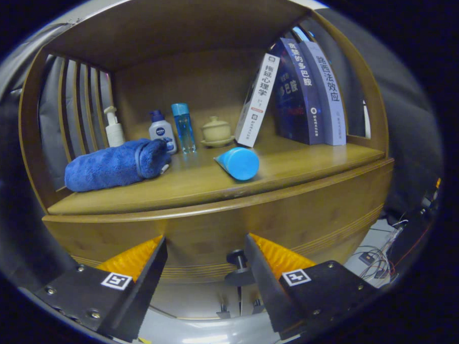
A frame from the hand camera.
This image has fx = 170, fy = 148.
The actual distance between the tube at (238, 163) and the cabinet at (202, 224) is close to 7.1 centimeters.
A grasp on the tube at (238, 163) requires a jaw opening of about 3.4 centimeters.
The range from the camera to the towel at (115, 164) is 19.7 centimeters.
